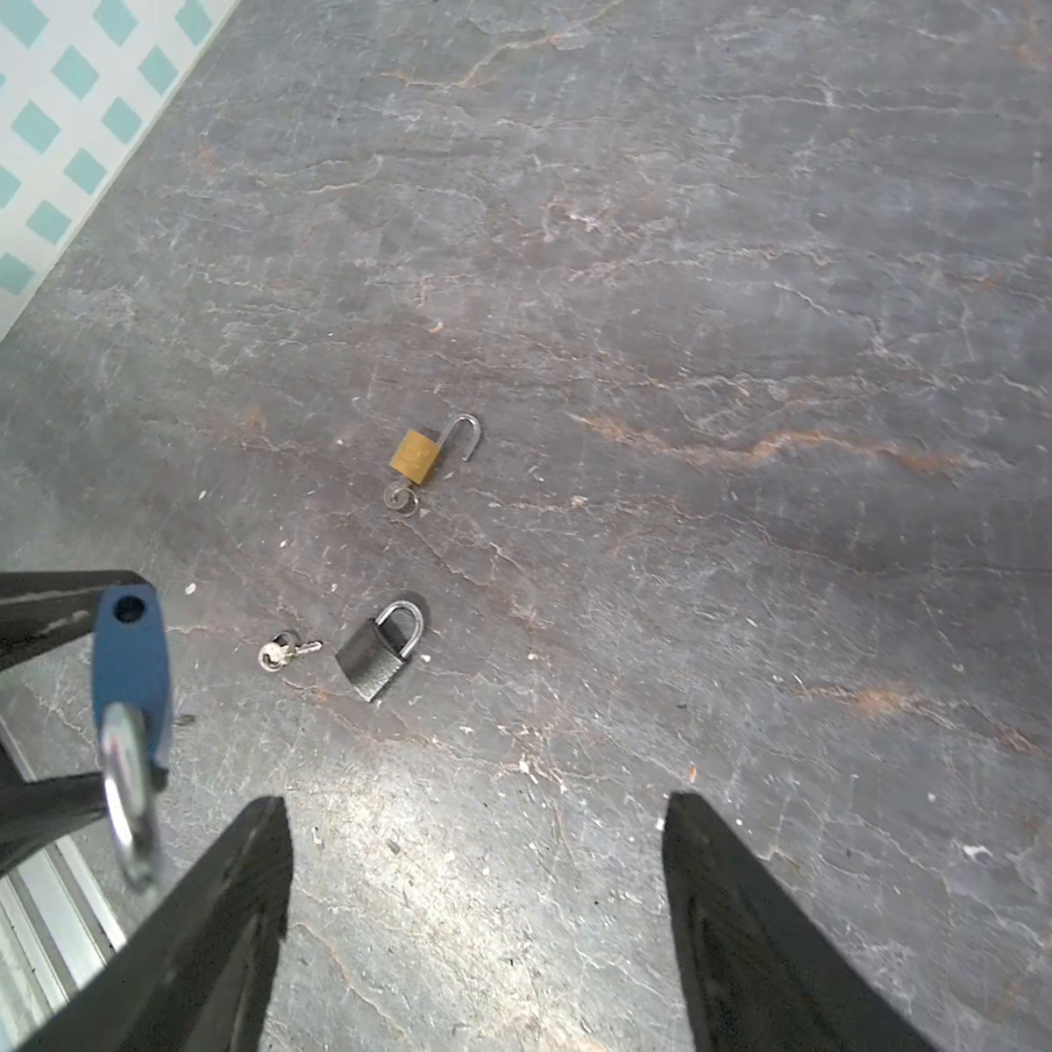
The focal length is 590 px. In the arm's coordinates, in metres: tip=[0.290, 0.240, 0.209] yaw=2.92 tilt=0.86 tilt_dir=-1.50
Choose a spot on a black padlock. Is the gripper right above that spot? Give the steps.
Black padlock: at (371, 663)
Spot straight below the gripper: (609, 767)
Offset right in the picture: about -0.118 m
Offset up in the picture: about 0.048 m
Picture right, in the arm's axes = (cos(yaw), sin(yaw)) = (cos(2.92), sin(2.92)) = (-0.976, 0.220)
Picture up, in the arm's axes = (-sin(yaw), cos(yaw)) = (-0.220, -0.976)
Move = offset right * picture right + offset up * picture up = -0.118 * (-0.976, 0.220) + 0.048 * (-0.220, -0.976) = (0.105, -0.073) m
Target = tip + move = (0.290, 0.240) + (0.105, -0.073) = (0.395, 0.167) m
Distance to move = sqrt(0.105^2 + (-0.073)^2) = 0.128 m
Lined up (within 0.02 m)? 0.128 >= 0.02, so no
